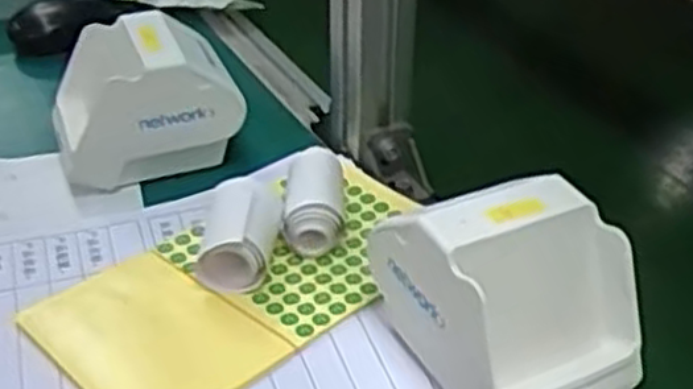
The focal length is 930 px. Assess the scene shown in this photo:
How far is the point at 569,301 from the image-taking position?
45.8 centimetres

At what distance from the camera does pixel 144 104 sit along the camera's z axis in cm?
59.2

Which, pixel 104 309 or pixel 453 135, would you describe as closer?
pixel 104 309

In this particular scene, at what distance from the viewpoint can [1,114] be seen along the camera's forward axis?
28.41 inches

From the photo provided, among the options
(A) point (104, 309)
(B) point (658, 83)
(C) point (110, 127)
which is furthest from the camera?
(B) point (658, 83)

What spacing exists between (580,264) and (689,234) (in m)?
0.32

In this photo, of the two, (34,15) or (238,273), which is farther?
(34,15)

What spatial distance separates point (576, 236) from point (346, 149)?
0.23 meters

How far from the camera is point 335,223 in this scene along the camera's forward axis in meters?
0.55

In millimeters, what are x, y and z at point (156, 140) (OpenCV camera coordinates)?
(-126, -36, 611)

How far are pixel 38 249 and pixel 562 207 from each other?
0.30 m

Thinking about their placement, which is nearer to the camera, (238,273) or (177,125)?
(238,273)

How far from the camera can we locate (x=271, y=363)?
0.48 metres

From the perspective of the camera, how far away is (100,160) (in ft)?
1.99

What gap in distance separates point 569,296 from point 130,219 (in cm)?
27.6

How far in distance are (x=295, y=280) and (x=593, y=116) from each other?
0.49 m

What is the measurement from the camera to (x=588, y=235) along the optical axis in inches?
17.97

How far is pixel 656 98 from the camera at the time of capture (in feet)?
2.91

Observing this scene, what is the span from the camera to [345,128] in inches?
25.08

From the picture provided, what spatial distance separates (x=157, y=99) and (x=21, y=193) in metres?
0.12

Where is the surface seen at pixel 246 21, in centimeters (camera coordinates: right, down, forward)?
(-9.4, -16.1, 86.9)

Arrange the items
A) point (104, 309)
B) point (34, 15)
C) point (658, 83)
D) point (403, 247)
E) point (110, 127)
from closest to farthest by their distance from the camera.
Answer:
point (403, 247) → point (104, 309) → point (110, 127) → point (34, 15) → point (658, 83)

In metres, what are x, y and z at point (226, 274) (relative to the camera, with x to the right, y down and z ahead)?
(-0.068, 0.046, 0.524)
